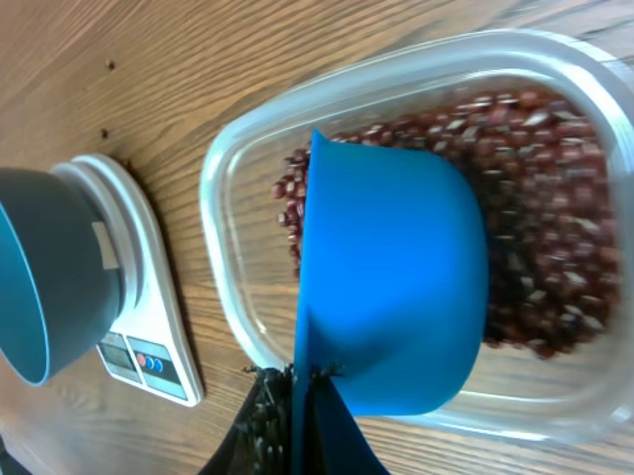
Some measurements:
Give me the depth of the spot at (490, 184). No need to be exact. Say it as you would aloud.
six inches

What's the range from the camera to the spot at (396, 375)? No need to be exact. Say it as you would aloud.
four inches

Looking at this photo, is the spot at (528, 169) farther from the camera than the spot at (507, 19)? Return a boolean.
false

